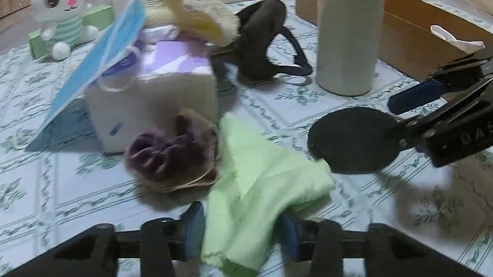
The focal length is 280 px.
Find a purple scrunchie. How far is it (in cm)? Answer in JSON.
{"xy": [172, 158], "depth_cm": 15.7}
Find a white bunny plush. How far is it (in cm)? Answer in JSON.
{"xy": [59, 8], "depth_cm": 35.1}
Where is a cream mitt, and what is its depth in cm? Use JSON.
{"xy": [190, 12], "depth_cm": 18.5}
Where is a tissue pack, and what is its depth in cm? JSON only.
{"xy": [160, 90], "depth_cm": 18.5}
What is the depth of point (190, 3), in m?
0.176
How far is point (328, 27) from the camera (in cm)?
24.1
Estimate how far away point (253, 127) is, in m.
0.234
